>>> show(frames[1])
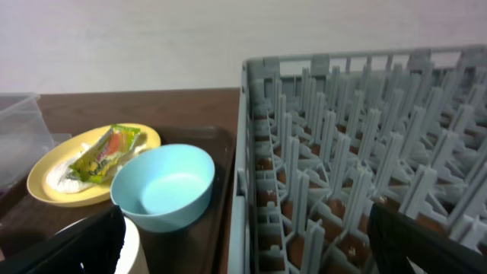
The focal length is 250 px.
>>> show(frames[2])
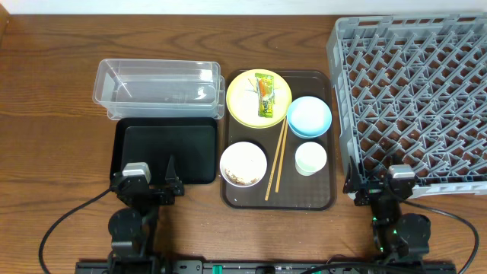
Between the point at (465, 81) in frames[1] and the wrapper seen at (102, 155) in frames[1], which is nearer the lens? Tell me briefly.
Pretty sure it's the wrapper seen at (102, 155) in frames[1].
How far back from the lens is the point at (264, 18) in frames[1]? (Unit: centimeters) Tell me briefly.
Approximately 51.5 cm.
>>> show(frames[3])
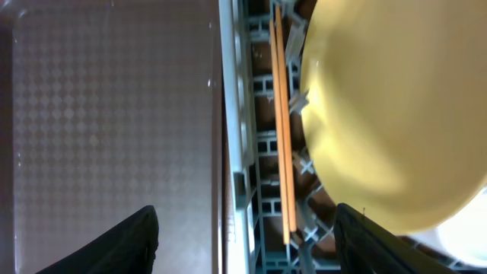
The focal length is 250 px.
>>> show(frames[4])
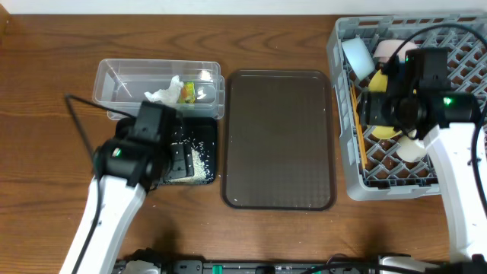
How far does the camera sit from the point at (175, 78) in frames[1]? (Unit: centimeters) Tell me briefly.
60.0 cm.
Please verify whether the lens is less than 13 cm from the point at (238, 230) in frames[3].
nope
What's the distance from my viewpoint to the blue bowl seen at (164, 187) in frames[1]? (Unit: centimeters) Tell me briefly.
32.7 cm or so.
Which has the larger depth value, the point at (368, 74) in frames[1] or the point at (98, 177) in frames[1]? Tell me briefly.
That's the point at (368, 74) in frames[1].
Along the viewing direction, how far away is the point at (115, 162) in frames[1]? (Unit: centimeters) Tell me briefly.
Close to 34.9 cm.
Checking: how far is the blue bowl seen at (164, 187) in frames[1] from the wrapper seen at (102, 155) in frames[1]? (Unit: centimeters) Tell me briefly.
The distance is about 10.7 cm.
